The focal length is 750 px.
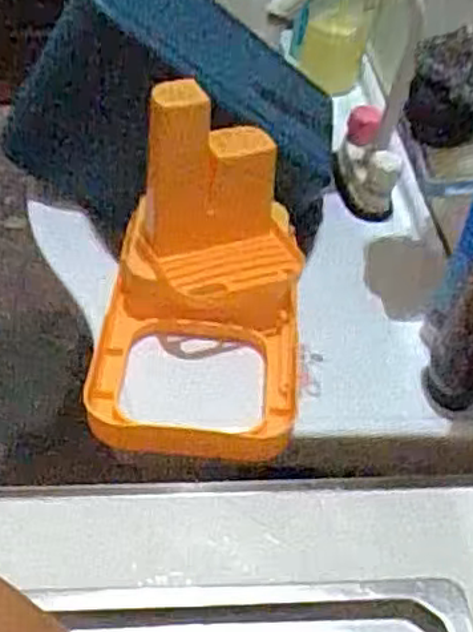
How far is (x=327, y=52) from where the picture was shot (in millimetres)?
1146

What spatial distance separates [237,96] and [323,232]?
18.3 centimetres

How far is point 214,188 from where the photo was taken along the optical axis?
83.4cm

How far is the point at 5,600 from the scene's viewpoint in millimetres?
345

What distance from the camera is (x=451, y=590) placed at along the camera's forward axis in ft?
1.91

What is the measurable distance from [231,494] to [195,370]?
16.0 centimetres

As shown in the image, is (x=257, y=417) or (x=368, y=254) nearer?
(x=257, y=417)

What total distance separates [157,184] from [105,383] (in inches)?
9.22

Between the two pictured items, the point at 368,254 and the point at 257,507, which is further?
the point at 368,254

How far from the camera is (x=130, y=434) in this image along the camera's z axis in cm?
67.0

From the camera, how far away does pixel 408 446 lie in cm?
74.6

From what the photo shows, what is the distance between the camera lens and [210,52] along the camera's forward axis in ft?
2.92

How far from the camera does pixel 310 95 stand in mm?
988

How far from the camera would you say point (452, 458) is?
2.442 feet

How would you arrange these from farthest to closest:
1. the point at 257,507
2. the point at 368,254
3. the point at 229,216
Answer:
the point at 368,254, the point at 229,216, the point at 257,507

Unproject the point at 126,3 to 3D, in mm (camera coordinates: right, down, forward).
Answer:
(-114, -305, 823)

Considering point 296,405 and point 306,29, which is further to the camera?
point 306,29

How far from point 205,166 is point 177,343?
0.18 metres

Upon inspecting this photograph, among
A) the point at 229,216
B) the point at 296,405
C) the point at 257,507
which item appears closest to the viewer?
the point at 257,507

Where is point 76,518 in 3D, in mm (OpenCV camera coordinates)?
(-133, 168, 595)

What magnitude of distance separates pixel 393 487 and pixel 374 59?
27.65 inches

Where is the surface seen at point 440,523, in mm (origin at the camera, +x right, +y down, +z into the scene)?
(176, 180, 635)

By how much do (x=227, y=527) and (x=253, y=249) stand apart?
1.048ft
